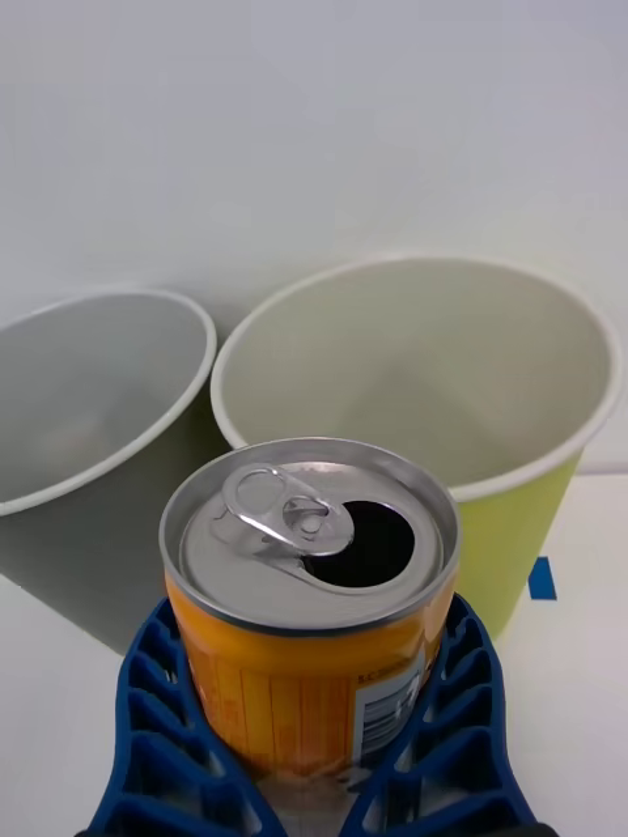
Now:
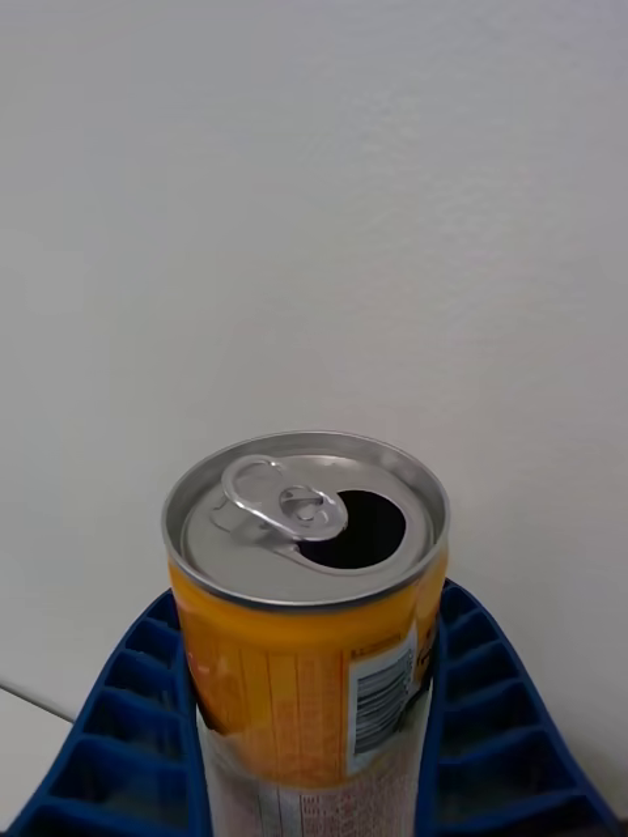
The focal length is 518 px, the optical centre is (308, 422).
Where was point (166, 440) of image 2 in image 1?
out of view
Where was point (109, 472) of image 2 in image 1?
out of view
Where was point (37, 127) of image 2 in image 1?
out of view
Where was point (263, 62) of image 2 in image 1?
out of view
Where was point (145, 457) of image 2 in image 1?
out of view
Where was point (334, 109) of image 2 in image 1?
out of view
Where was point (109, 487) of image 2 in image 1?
out of view
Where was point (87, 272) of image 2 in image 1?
out of view
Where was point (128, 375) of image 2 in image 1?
out of view
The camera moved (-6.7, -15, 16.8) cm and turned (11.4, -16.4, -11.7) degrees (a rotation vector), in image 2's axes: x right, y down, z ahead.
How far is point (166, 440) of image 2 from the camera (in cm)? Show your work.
In image 1: out of view, so can't triangulate
Depth ≈ 30.0 cm
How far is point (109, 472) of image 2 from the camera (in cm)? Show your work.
In image 1: out of view, so can't triangulate
Depth ≈ 33.3 cm
